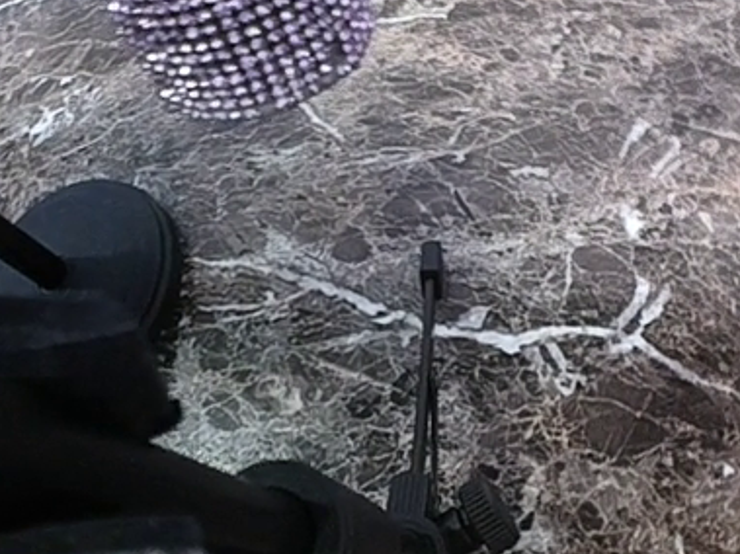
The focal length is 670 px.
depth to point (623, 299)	23.9 centimeters
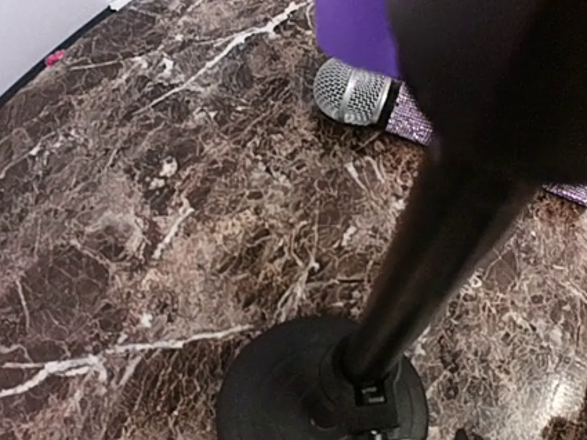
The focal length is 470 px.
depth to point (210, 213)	30.5 centimeters
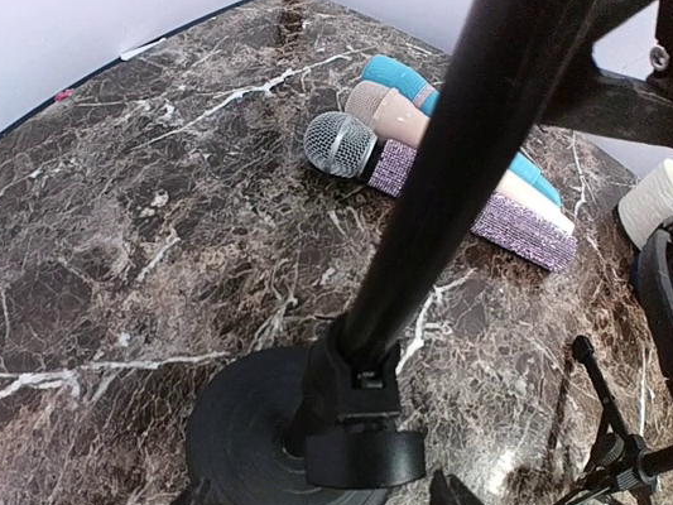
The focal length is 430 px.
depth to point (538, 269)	34.6 centimeters
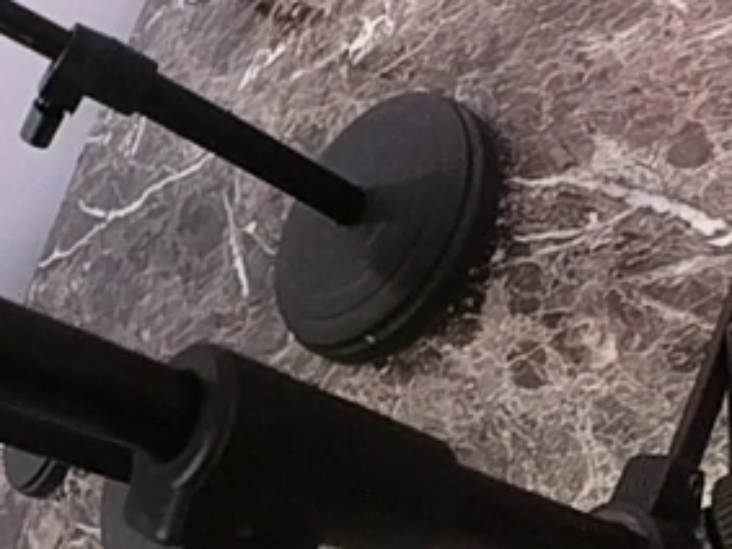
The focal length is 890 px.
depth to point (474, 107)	34.8 centimeters
